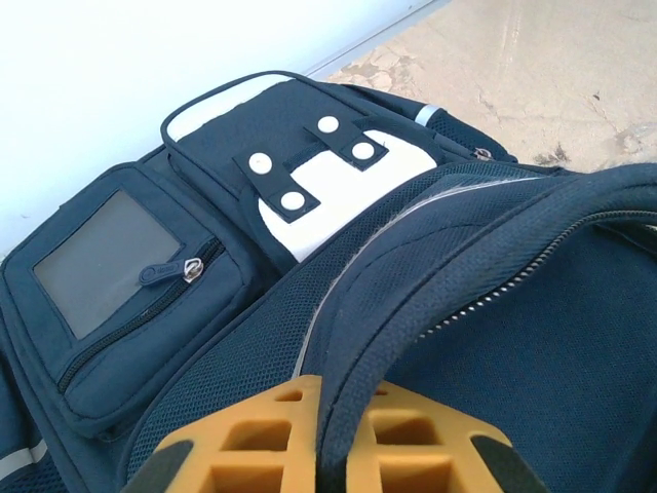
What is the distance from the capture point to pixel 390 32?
0.546 meters

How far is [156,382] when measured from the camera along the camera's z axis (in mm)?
201

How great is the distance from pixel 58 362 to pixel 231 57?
0.411 metres

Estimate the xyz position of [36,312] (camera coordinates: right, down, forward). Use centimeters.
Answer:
(-16.7, 4.0, 23.0)

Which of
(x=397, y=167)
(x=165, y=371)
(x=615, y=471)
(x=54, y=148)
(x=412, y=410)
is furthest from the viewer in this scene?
(x=54, y=148)

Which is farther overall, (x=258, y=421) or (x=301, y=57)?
(x=301, y=57)

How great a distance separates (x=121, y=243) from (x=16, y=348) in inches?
3.06

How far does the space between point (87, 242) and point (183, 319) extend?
0.097m

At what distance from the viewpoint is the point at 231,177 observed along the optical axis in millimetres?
259

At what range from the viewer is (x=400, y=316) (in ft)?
0.216

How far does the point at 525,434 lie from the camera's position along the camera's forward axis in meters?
0.162

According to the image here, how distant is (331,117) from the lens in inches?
10.90

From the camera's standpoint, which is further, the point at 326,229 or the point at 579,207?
the point at 326,229

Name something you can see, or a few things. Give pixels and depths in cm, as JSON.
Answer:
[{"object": "padded dark strap", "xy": [431, 298], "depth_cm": 6.6}, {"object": "zip pocket", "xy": [123, 298], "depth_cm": 22.4}]

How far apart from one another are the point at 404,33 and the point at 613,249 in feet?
1.440

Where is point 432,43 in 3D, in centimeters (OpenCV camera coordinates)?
(13.5, -25.0, 49.7)

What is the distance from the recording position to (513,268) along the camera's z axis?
69 millimetres

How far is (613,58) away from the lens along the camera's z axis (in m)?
0.424
